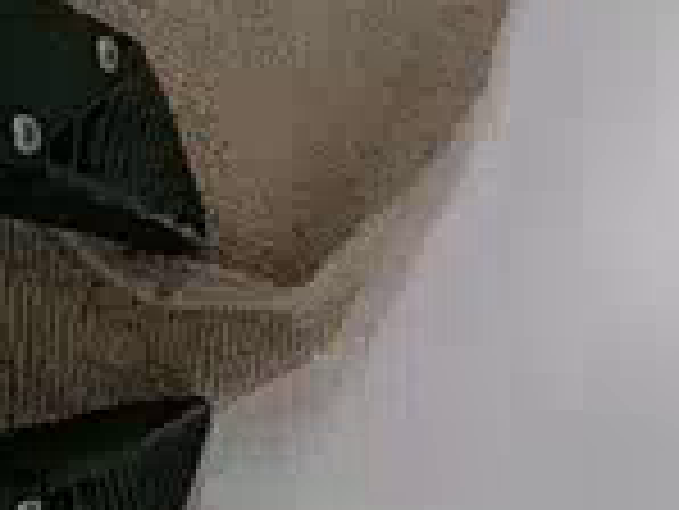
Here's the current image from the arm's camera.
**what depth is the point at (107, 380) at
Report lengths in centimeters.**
Somewhere near 21.0 centimeters.

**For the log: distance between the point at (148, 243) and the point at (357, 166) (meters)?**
Straight line: 0.059 meters.

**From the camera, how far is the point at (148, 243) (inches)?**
It's about 8.0 inches away.

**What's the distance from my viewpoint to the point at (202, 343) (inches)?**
That's 8.6 inches.

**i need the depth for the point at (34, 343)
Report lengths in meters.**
It's 0.205 meters away.

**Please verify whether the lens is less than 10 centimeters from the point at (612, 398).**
no

